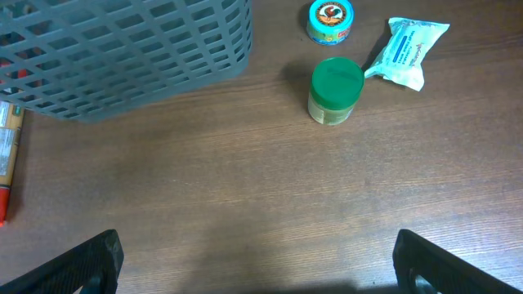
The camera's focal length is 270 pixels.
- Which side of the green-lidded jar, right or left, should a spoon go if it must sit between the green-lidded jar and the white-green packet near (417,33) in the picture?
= right
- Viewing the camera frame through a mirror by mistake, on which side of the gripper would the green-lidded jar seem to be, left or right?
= left
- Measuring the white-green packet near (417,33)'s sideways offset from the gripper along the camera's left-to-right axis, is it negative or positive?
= positive
